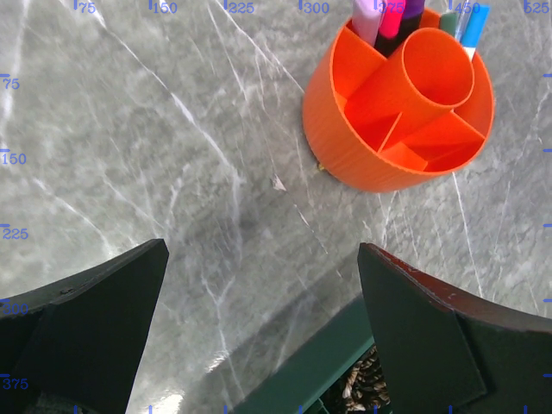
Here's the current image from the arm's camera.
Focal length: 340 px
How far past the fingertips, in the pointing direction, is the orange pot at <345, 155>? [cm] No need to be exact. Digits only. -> 12
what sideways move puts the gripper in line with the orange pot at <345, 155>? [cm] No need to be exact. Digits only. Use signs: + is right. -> 6
